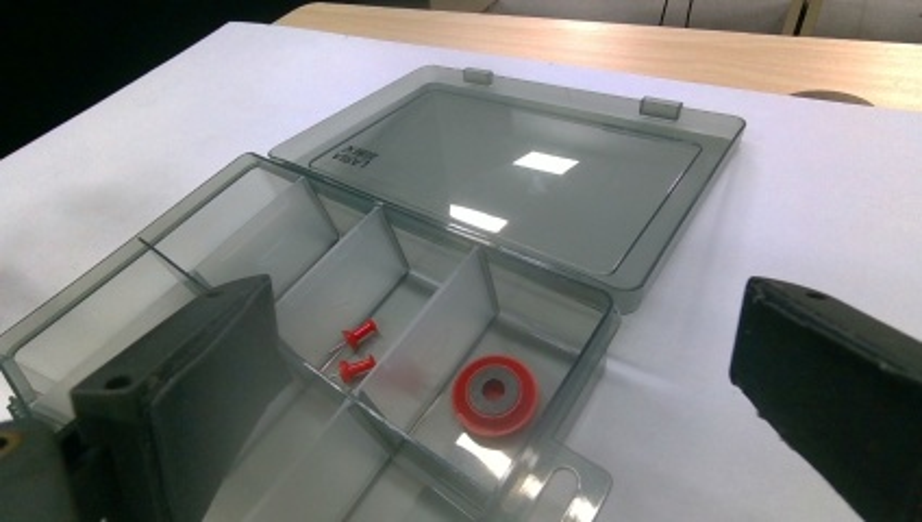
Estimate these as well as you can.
gripper opening for the red disc near (x=494, y=392) - 2.8 cm
farther one between the red disc near (x=494, y=392) and the small printed label near (x=357, y=157) - The small printed label
the small printed label near (x=357, y=157) distance from the red disc near (x=494, y=392) - 15.0 cm
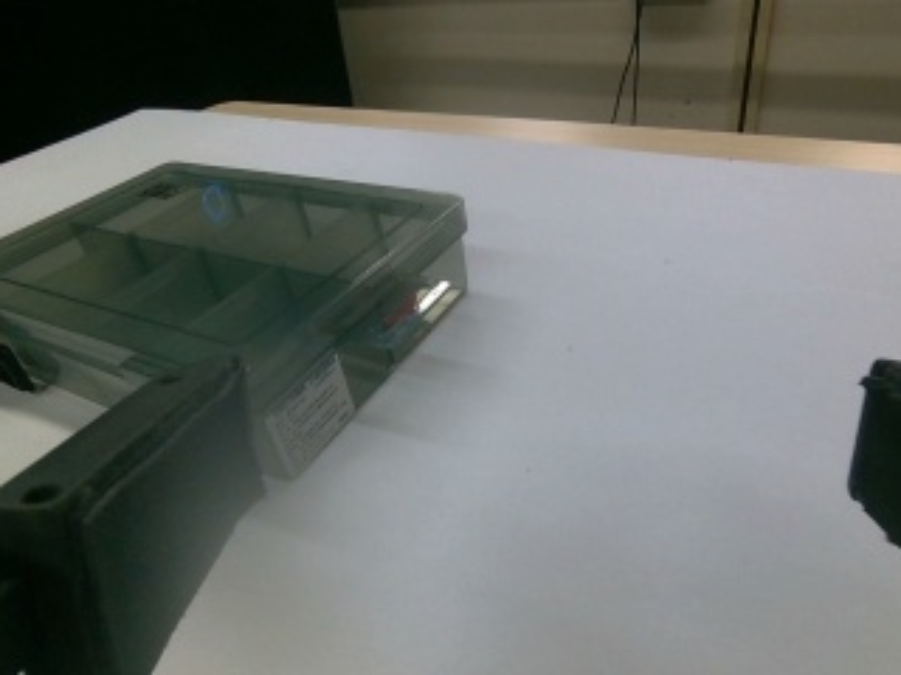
gripper opening for the small printed label near (x=311, y=414) - 3.2 cm
the box near (x=291, y=274) distance from the small printed label near (x=311, y=414) - 5.7 cm
